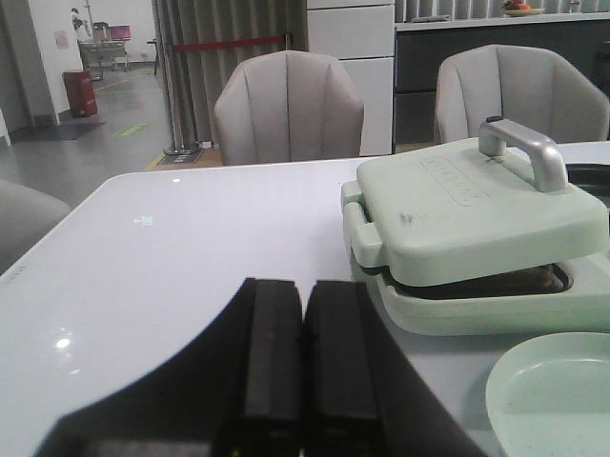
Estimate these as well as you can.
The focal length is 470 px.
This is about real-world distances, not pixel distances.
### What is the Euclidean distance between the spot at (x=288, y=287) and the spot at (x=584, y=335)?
345 millimetres

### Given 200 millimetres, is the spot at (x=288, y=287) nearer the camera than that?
yep

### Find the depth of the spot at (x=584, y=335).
368 millimetres

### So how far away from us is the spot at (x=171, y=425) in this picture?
62 millimetres

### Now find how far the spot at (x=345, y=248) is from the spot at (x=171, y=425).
521 millimetres

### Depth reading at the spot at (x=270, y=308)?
105 millimetres

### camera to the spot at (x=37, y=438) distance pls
338 millimetres

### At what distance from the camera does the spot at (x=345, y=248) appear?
579 millimetres

